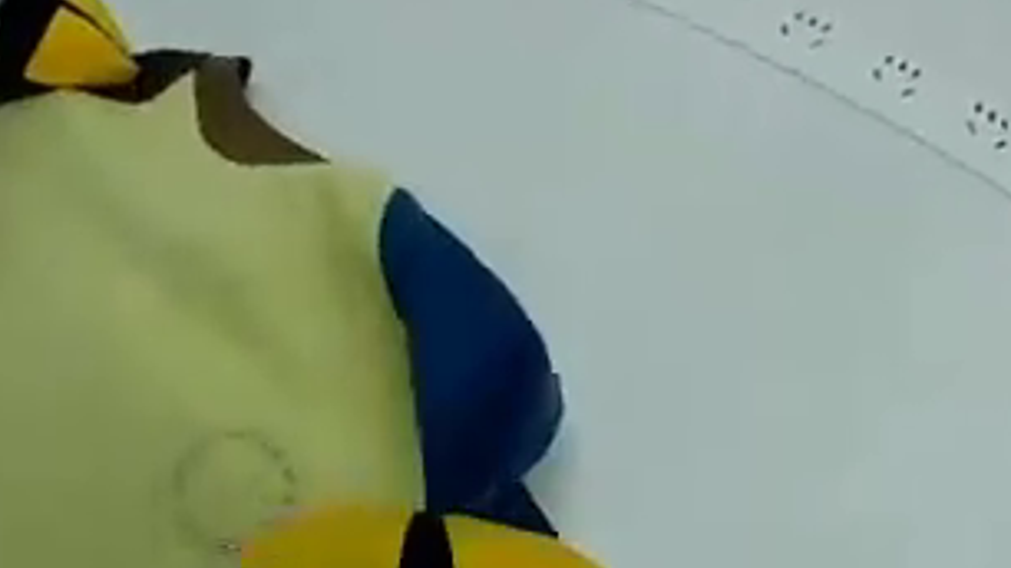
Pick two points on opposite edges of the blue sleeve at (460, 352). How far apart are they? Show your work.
Actual size: about 2.8 cm
Opposite edges: (410, 362), (540, 338)
Apparent size = sqrt((540 - 410)^2 + (362 - 338)^2) = 132 px
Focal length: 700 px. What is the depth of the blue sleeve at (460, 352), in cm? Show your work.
Depth = focal length * actual size / apparent size = 700 * 2.8 / 132 = 14.8 cm
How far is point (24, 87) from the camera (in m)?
0.262
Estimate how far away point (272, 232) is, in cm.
19.3
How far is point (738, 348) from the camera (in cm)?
16.1
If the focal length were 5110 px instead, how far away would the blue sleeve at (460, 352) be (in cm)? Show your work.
Depth = focal length * actual size / apparent size = 5110 * 2.8 / 132 = 108.4 cm
